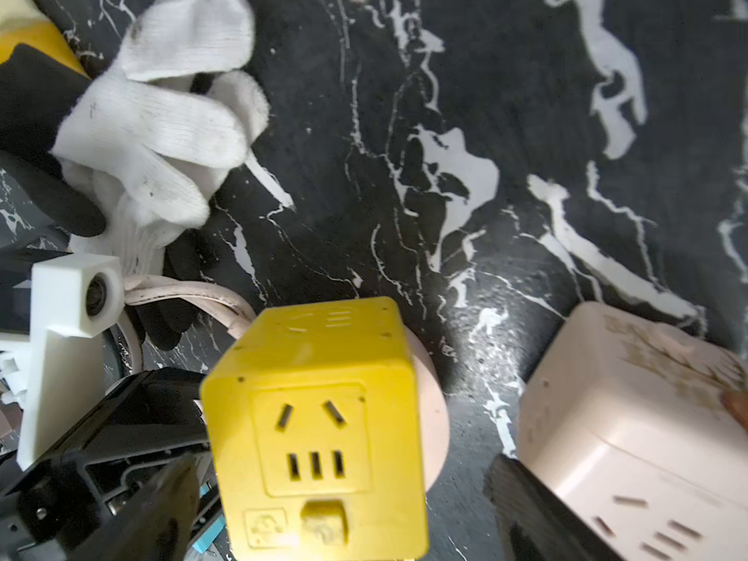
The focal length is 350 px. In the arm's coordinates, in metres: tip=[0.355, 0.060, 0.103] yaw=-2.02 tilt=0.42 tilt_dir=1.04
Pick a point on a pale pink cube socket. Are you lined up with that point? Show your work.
Pale pink cube socket: pixel (661, 430)
Where the gripper would land: (350, 471)
Gap right in the image ≈ 0.072 m
Gap up in the image ≈ 0.016 m
Image right, in the arm's axes = (cos(yaw), sin(yaw)) = (cos(-2.02), sin(-2.02)) = (-0.434, -0.901)
Image up, in the arm's axes = (-sin(yaw), cos(yaw)) = (0.901, -0.434)
Move = gap right · image right + gap up · image up = 0.072 · (-0.434, -0.901) + 0.016 · (0.901, -0.434) = (-0.017, -0.072) m
Goal = tip + move = (0.355, 0.060) + (-0.017, -0.072) = (0.338, -0.012) m
Length of the move = √((-0.017)² + (-0.072)²) = 0.074 m
Lined up (within 0.02 m)? 0.074 ≥ 0.02, so no
